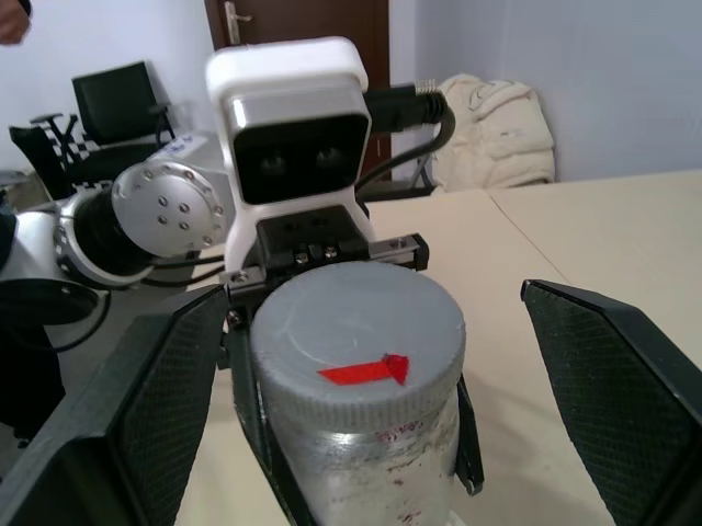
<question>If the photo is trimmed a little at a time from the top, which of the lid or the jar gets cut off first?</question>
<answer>the lid</answer>
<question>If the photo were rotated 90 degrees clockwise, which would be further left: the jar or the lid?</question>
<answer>the jar</answer>
